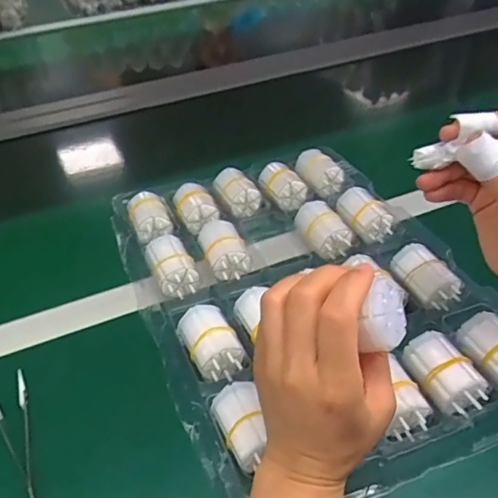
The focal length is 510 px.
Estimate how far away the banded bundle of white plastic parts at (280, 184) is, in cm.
58.5
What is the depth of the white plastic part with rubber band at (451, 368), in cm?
38.3
